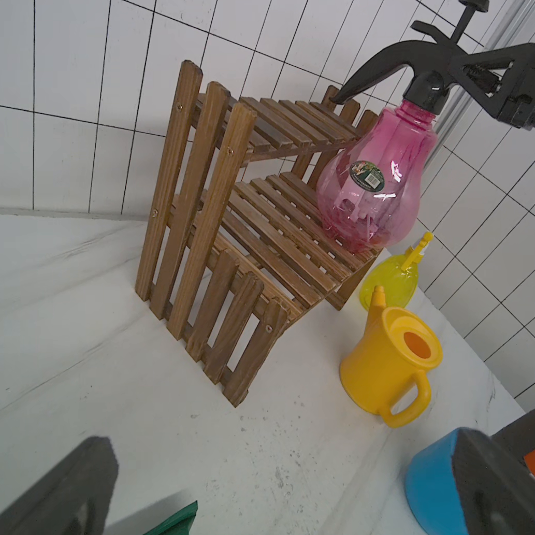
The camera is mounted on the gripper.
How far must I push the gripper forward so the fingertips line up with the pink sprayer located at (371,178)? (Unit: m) 0.347 meters
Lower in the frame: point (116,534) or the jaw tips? point (116,534)
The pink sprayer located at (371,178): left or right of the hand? right
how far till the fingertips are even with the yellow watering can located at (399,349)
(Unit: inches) 10.7 inches
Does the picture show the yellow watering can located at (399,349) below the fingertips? no
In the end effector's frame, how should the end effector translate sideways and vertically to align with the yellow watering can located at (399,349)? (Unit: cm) right 16.1 centimeters, down 20.9 centimeters
